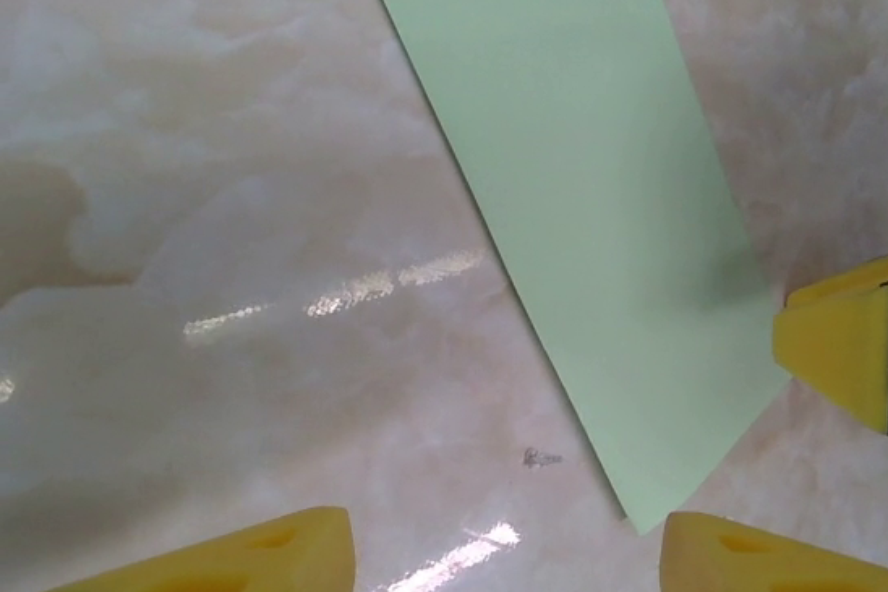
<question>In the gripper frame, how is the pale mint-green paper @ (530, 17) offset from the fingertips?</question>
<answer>0.6 cm to the right, 6.7 cm up and 12.1 cm forward</answer>
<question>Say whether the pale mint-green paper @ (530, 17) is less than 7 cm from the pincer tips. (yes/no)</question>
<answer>no</answer>
